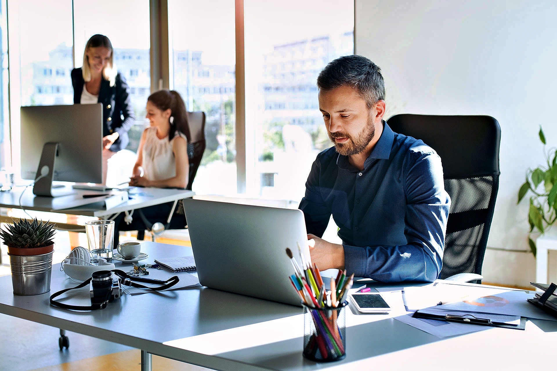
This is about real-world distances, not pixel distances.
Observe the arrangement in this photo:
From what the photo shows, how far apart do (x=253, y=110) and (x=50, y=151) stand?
2.01 meters

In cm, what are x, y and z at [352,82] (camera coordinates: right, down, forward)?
(23, -32, 156)

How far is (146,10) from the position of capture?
15.7 ft

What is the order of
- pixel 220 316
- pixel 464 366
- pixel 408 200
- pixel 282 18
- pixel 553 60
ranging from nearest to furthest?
pixel 464 366 < pixel 220 316 < pixel 408 200 < pixel 553 60 < pixel 282 18

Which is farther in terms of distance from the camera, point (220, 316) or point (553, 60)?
point (553, 60)

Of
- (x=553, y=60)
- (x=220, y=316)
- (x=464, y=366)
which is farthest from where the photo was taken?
(x=553, y=60)

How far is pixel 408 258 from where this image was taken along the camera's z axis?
50.1 inches

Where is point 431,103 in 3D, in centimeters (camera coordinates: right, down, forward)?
(105, -56, 344)

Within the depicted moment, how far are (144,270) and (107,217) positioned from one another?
1487mm

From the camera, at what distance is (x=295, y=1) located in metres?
4.03

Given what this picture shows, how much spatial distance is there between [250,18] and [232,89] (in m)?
0.62

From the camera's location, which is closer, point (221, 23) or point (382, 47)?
point (382, 47)

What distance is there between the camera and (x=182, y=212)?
3.28m

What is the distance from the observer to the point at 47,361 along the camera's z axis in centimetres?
223

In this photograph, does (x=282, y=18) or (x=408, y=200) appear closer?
(x=408, y=200)

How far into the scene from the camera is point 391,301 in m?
1.15

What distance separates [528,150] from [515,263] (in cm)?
73

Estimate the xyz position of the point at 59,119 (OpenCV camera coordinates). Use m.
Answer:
(-1.18, -0.36, 2.71)

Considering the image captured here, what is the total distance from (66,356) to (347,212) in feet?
4.87

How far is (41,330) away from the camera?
2.63 m

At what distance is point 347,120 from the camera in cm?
160

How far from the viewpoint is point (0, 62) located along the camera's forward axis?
5.66m

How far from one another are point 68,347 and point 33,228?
54.1 inches
